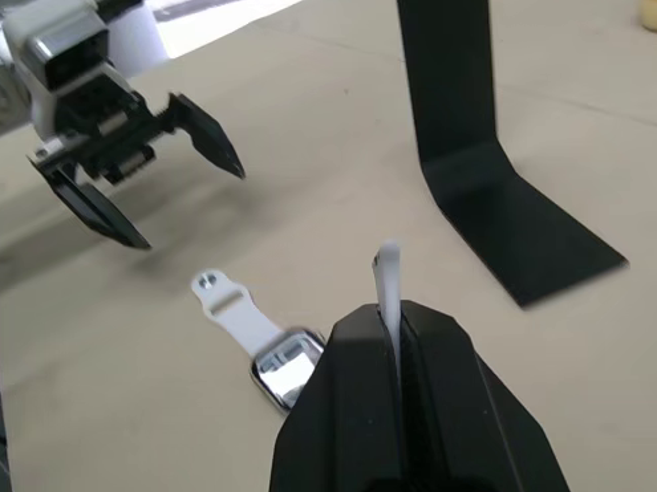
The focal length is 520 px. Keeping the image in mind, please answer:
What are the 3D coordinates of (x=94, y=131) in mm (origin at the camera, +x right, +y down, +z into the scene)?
(-138, -67, 308)

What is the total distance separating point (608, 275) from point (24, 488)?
0.280m

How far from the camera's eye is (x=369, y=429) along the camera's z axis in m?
0.061

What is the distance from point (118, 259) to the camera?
1.142 ft

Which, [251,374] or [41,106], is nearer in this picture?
[251,374]

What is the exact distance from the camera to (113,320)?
0.982 ft

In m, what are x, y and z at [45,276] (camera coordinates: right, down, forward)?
(-0.195, 0.021, 0.357)

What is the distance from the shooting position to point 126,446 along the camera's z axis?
0.229 m

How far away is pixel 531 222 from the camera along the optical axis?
0.269 meters

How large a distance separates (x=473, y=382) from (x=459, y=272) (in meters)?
0.197

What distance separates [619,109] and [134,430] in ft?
1.127

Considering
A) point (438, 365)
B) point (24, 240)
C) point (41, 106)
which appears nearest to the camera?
point (438, 365)

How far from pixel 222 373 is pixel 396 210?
0.139 metres

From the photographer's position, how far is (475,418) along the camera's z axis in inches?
2.47

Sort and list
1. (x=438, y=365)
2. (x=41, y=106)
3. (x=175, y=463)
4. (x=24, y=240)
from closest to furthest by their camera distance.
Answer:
(x=438, y=365)
(x=175, y=463)
(x=41, y=106)
(x=24, y=240)

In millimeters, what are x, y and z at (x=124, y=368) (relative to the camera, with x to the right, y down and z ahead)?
(-106, 63, 267)

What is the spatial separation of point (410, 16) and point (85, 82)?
18.1 cm

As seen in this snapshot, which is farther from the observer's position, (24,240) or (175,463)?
(24,240)

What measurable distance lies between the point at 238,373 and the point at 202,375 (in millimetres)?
19

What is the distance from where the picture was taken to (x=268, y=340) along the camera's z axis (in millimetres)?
255

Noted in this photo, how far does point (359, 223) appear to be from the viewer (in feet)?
1.020

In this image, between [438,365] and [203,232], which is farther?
[203,232]

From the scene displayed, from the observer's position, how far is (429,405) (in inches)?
2.55
